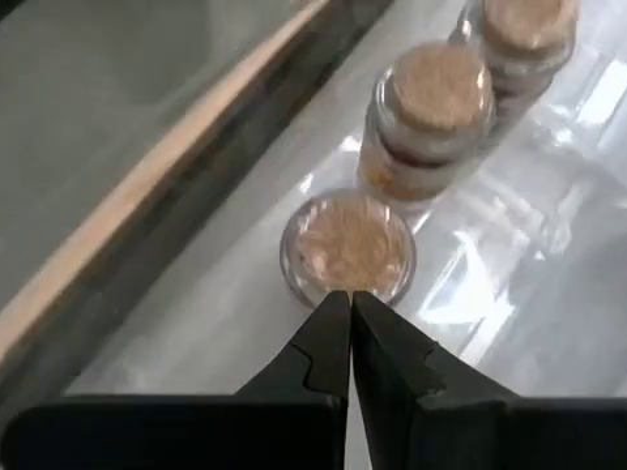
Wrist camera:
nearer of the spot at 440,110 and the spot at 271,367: The spot at 271,367.
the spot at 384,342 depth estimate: 3.0 inches.
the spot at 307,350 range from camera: 2.8 inches.
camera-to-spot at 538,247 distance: 6.9 inches.
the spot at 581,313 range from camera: 6.6 inches.
